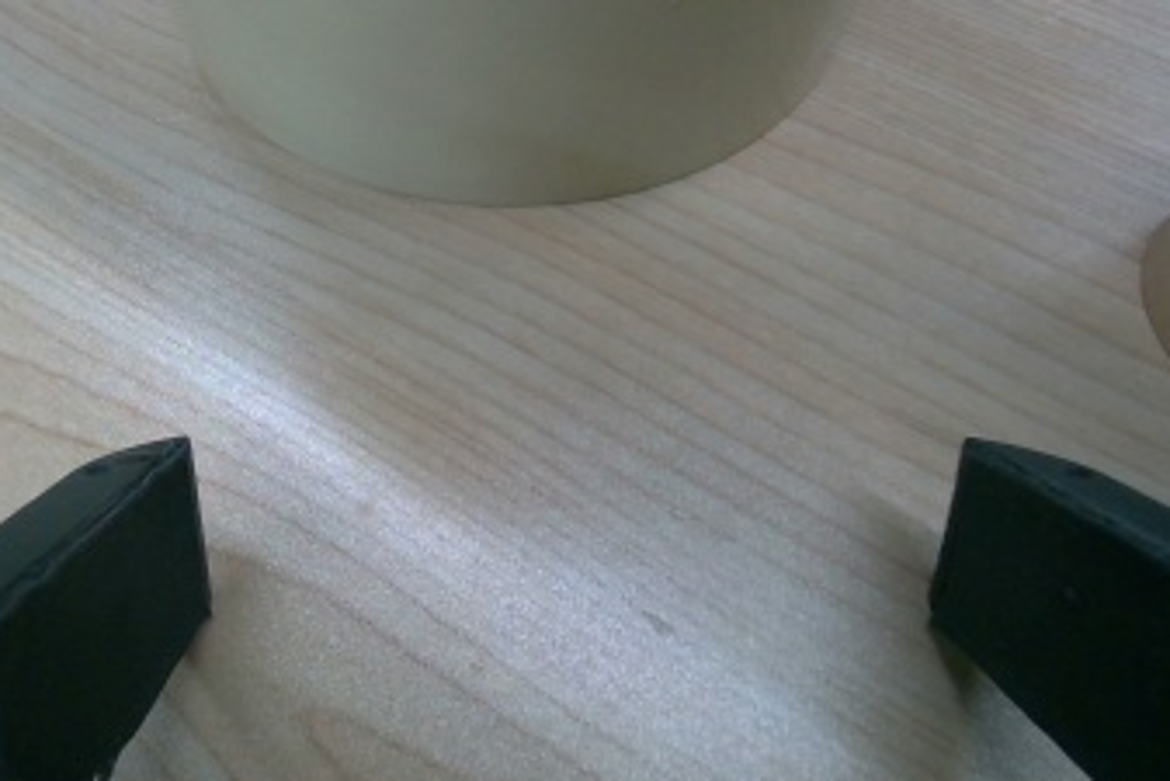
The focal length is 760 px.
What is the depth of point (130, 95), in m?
0.139
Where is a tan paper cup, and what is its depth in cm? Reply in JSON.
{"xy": [494, 102], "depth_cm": 10.9}
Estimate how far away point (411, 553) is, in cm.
10.0
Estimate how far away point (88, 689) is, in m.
0.063
